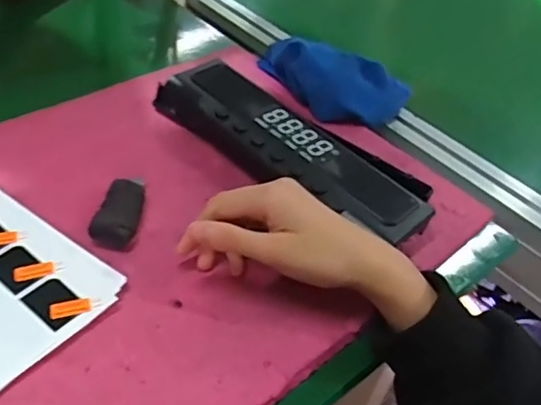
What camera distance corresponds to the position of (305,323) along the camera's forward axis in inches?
14.30

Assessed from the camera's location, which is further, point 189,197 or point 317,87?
point 317,87

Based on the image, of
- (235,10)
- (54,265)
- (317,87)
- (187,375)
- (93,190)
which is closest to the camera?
(187,375)

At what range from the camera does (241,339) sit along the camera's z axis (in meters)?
0.348

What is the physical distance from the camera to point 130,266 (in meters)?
0.377

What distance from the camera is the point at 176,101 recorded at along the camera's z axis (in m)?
0.485

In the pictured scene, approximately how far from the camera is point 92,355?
1.072 ft

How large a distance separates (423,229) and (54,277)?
25.9 cm

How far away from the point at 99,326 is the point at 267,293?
4.32 inches

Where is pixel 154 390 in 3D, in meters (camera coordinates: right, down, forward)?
(-0.066, 0.107, 0.318)

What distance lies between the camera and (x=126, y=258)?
381mm

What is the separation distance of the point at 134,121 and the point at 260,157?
12.2 centimetres

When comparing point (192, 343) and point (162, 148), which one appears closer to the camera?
point (192, 343)

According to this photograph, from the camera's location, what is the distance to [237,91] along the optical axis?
48.3cm

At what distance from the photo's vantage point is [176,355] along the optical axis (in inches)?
13.18

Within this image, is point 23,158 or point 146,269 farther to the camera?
point 23,158

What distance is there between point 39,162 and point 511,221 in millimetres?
389

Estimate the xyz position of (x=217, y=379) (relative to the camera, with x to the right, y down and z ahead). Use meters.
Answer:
(-0.031, 0.103, 0.326)

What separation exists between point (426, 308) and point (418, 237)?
99 mm

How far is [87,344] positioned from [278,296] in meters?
0.125

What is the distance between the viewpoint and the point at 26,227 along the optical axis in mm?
382

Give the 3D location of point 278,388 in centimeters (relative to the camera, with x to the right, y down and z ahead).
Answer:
(0.5, 10.8, 32.7)

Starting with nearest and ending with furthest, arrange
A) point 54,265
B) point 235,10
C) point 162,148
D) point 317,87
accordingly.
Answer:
point 54,265 → point 162,148 → point 317,87 → point 235,10
